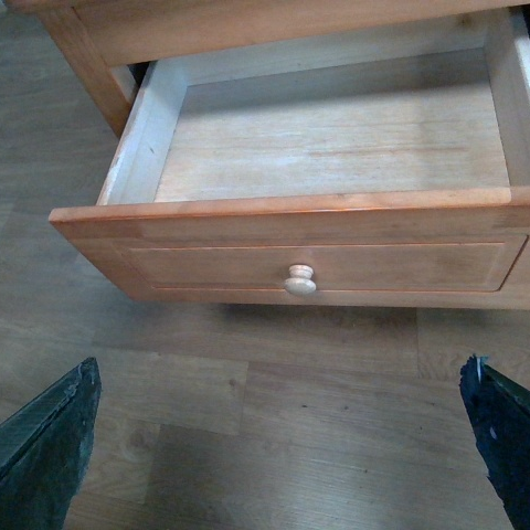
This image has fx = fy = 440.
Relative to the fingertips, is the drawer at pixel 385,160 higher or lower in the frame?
Higher.
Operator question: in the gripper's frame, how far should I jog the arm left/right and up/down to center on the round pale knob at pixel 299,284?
3.8 cm to the right, then 10.2 cm down.
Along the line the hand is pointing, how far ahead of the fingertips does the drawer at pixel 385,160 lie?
~33.5 cm.
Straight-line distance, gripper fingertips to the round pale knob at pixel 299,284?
~22.8 cm.
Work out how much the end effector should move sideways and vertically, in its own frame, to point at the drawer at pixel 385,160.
13.2 cm to the right, then 4.7 cm down.
